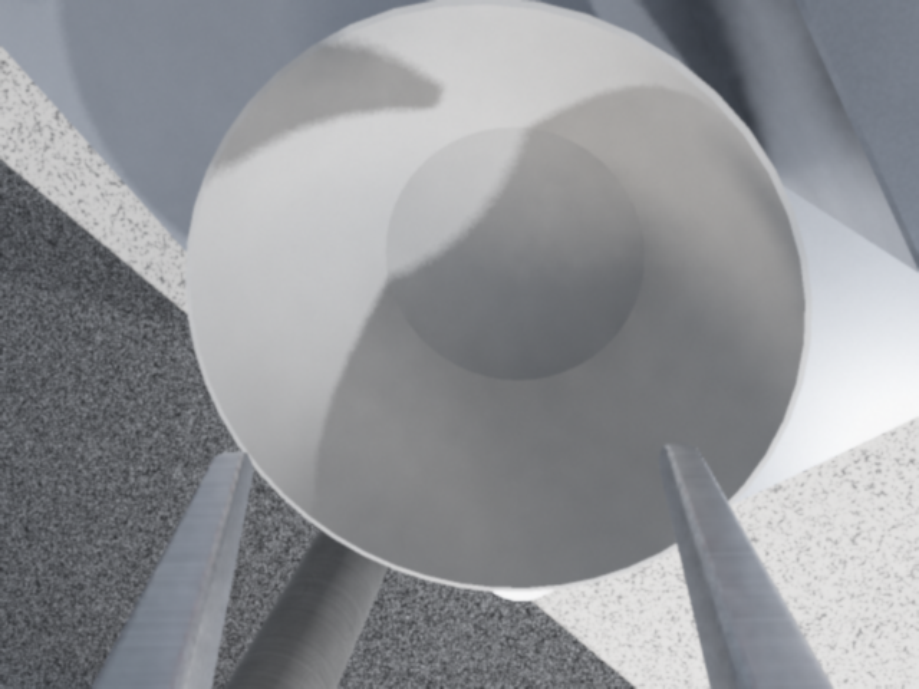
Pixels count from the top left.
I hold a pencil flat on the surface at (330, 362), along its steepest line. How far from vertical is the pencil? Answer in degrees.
26
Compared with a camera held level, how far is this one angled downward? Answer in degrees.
65
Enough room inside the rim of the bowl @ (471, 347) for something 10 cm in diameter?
yes
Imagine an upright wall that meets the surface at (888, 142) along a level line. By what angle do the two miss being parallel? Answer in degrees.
90
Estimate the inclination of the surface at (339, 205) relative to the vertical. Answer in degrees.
34
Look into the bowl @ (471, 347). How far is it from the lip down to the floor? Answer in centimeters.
8
